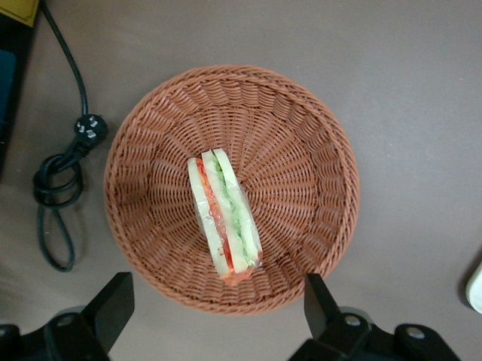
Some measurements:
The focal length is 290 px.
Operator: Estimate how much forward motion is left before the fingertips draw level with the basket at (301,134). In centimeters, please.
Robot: 20.7 cm
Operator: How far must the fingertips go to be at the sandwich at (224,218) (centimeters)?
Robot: 13.9 cm
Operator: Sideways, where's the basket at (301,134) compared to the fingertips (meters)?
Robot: right by 0.084 m
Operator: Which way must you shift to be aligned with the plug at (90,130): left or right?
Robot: left
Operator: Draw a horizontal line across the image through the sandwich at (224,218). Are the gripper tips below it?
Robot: yes
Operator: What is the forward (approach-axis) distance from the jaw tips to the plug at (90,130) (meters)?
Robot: 0.208 m
